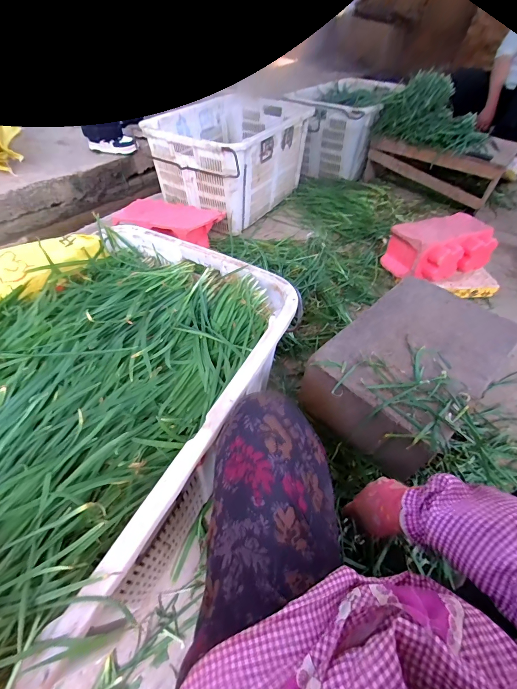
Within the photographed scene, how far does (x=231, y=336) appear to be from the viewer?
0.55m

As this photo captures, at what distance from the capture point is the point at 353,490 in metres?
0.66

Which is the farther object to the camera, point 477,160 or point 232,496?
point 477,160

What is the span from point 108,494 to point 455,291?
122.1 cm

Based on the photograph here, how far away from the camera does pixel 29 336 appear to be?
480 millimetres

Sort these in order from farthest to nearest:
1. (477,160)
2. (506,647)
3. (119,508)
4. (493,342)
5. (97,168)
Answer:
1. (97,168)
2. (477,160)
3. (493,342)
4. (119,508)
5. (506,647)

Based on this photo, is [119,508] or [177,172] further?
[177,172]

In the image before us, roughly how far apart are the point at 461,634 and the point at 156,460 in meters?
0.36

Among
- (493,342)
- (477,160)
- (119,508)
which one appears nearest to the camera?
(119,508)

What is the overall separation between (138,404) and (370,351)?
478 mm

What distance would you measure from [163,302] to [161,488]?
325mm

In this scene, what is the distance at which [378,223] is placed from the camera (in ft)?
4.42

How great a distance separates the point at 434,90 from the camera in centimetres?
128.0

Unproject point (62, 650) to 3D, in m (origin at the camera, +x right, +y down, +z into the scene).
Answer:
(-0.172, 0.268, 0.280)

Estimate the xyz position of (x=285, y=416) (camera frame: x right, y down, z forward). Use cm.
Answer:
(3.4, 9.0, 40.3)

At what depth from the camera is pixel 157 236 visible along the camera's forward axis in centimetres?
69.1

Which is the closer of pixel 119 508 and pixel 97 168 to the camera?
pixel 119 508

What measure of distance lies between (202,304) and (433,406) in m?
0.48

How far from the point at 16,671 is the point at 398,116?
181.1cm

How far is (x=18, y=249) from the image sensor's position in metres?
0.62

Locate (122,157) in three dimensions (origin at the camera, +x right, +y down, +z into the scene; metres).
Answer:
(-0.679, -0.931, 1.589)

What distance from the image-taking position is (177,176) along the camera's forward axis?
48.87 inches

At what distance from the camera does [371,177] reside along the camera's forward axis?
166.0cm
